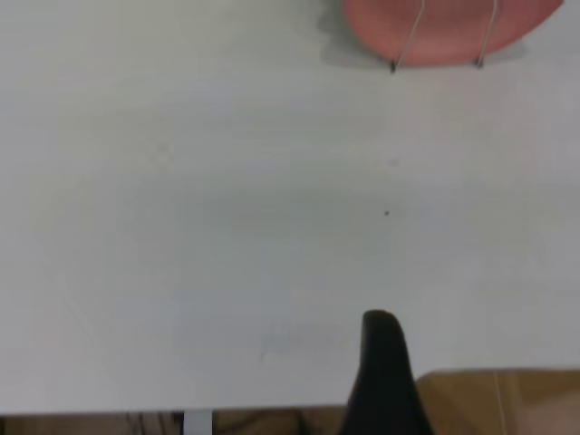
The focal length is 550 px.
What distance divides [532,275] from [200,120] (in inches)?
12.82

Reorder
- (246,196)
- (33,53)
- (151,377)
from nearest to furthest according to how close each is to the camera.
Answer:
(151,377) < (246,196) < (33,53)

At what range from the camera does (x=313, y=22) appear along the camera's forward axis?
0.567m

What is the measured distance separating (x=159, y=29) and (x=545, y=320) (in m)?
0.451

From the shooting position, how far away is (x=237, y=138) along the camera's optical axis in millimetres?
519

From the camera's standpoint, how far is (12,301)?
465mm

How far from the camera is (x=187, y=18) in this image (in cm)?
57.0

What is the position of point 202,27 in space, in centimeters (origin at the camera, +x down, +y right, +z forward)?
(-19.9, -9.5, 56.6)

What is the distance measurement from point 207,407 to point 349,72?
1.099ft

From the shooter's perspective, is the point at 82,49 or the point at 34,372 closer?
the point at 34,372

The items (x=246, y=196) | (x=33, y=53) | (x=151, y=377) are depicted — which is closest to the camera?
(x=151, y=377)

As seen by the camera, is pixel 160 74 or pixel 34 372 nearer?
pixel 34 372

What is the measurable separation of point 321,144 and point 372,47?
104 millimetres

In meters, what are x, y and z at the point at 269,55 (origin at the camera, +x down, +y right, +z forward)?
(-0.167, -0.027, 0.553)

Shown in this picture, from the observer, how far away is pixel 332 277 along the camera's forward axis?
0.467 m

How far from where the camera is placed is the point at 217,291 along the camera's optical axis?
1.523 feet

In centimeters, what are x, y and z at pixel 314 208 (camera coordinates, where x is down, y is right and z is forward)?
(-1.4, 1.6, 49.1)

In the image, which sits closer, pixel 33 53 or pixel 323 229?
pixel 323 229

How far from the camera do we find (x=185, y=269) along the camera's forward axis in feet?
1.548

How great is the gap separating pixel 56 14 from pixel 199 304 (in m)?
0.346

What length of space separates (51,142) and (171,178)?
120 mm

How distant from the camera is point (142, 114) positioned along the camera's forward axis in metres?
0.530

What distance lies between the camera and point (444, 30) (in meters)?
0.521
